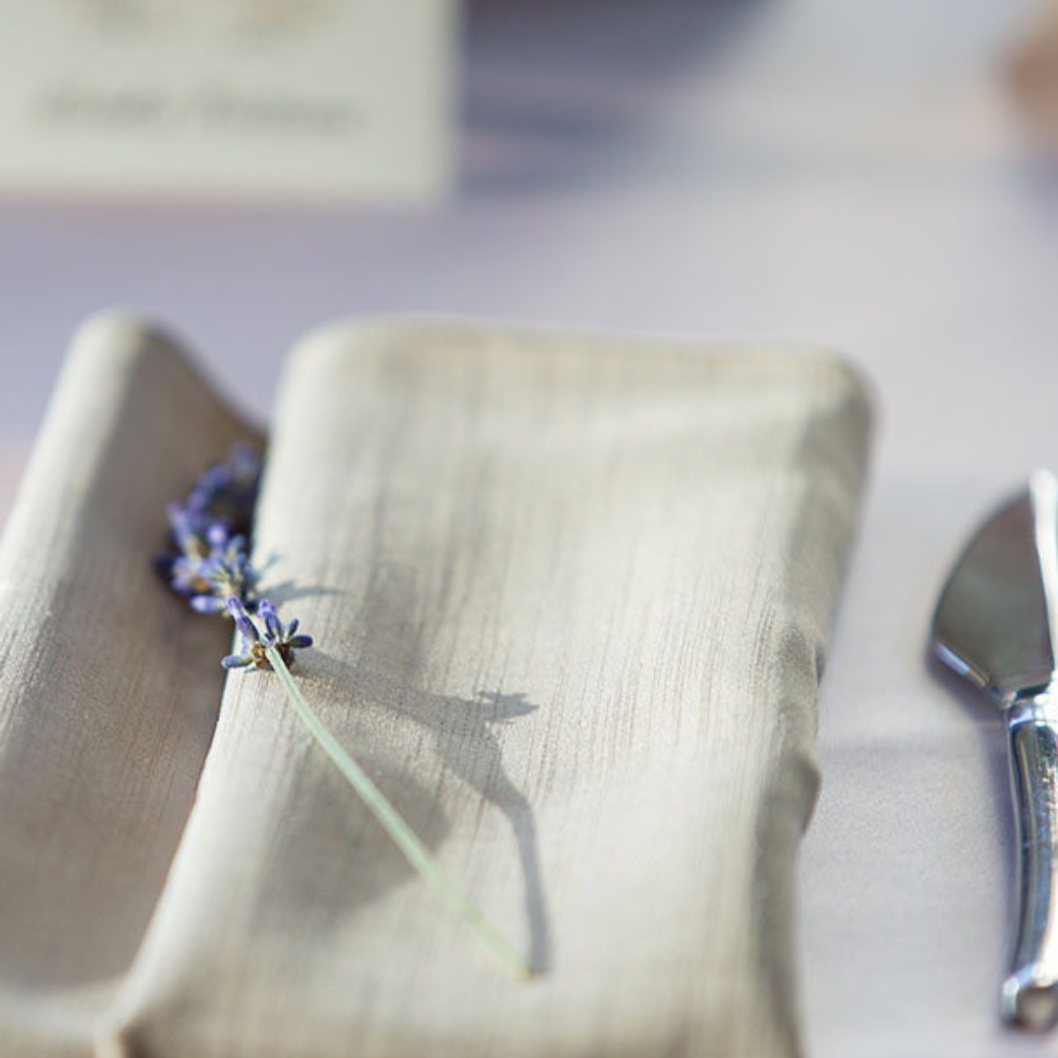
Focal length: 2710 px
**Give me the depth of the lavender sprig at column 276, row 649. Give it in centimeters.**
37.9

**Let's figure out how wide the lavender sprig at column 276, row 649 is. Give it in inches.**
0.5

